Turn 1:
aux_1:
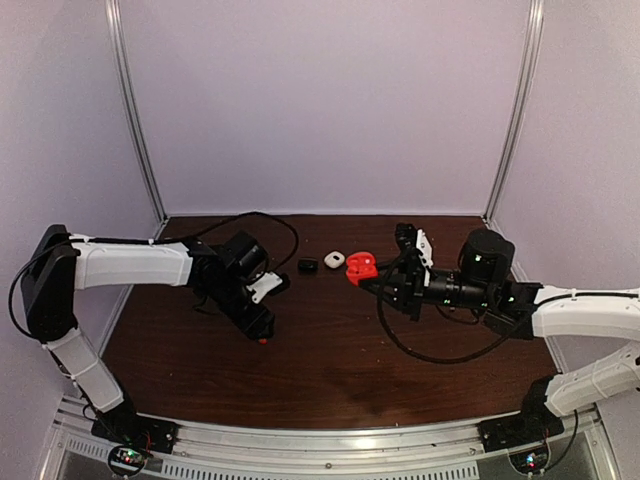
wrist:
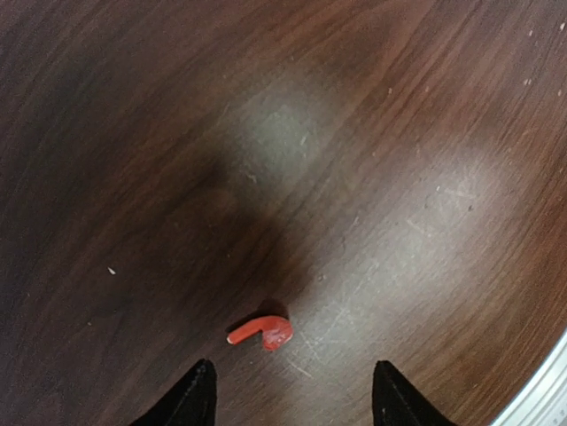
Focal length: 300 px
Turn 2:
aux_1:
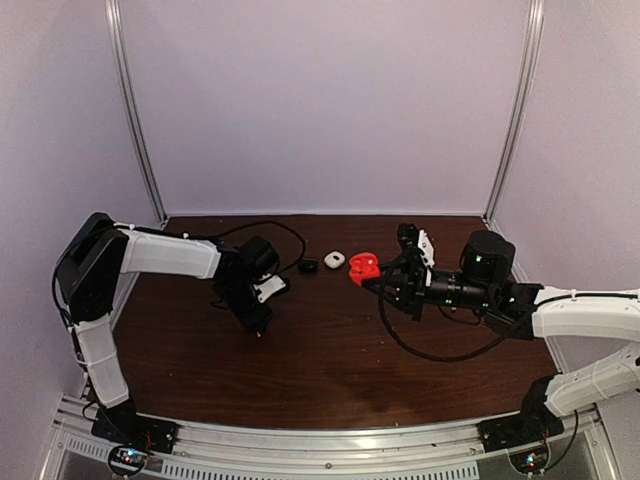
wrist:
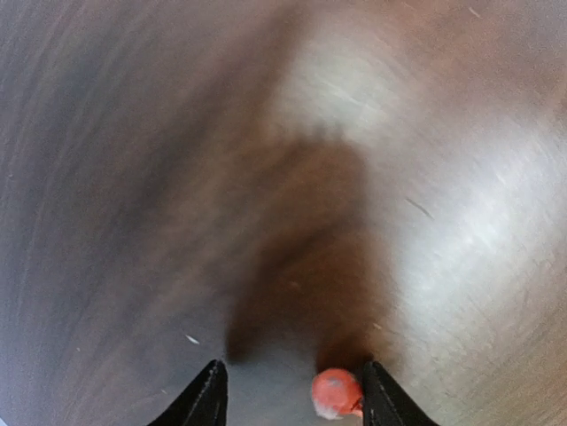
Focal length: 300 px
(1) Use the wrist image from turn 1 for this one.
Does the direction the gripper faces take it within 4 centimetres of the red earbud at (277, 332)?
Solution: yes
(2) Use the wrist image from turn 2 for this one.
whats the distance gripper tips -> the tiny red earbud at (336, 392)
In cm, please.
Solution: 1.5
